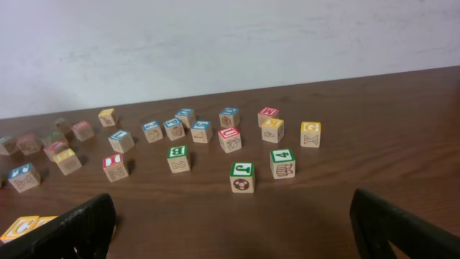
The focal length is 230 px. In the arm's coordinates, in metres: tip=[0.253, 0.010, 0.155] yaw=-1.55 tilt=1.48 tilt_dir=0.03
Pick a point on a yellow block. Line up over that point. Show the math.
Yellow block: at (310, 126)
Going straight down, the gripper lands: below the image
Offset right in the image ≈ 0.117 m
Offset up in the image ≈ 0.265 m
Image right, in the arm's axes = (cos(yaw), sin(yaw)) = (cos(-1.55), sin(-1.55)) = (0.021, -1.000)
Image up, in the arm's axes = (-sin(yaw), cos(yaw)) = (1.000, 0.021)
Move = offset right × image right + offset up × image up = 0.117 × (0.021, -1.000) + 0.265 × (1.000, 0.021) = (0.267, -0.111) m
Target = tip + move = (0.253, 0.010) + (0.267, -0.111) = (0.520, -0.101) m
Distance to move = √(0.267² + (-0.111)²) = 0.289 m
Lined up to begin with (within 0.02 m)? 0.289 ≥ 0.02, so no
